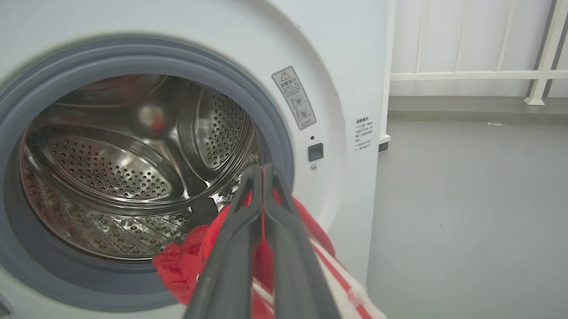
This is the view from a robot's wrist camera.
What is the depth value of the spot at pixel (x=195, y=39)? 24.3 cm.
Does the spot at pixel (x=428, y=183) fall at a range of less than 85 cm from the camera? Nope.
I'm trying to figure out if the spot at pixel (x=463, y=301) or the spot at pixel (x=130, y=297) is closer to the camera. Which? The spot at pixel (x=130, y=297).
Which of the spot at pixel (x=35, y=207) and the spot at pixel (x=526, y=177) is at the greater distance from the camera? The spot at pixel (x=526, y=177).
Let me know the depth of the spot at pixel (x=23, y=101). 20.2 cm.
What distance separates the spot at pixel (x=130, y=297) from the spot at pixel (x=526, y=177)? 135.0 cm.
